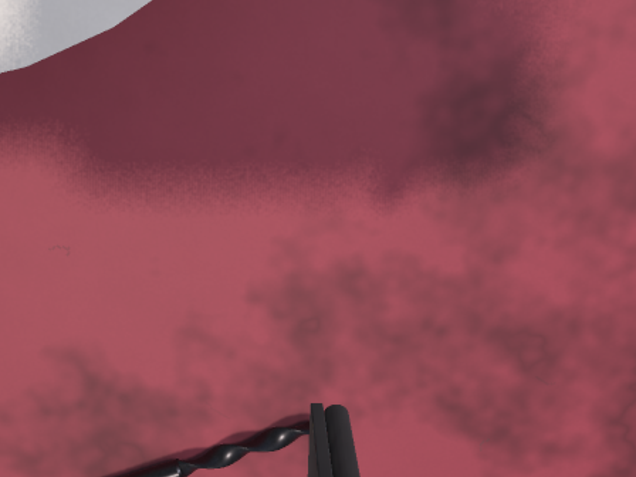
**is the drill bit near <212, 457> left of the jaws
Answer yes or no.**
no

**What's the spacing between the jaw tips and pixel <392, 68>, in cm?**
Distance is 10.0 centimeters.

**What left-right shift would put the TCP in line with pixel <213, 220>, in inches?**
Best guess: 1.0 inches right.

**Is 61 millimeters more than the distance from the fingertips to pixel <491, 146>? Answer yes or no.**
no

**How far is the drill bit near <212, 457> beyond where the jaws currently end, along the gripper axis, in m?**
It's 0.065 meters.

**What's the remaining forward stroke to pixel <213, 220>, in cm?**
6.7 centimeters or so.

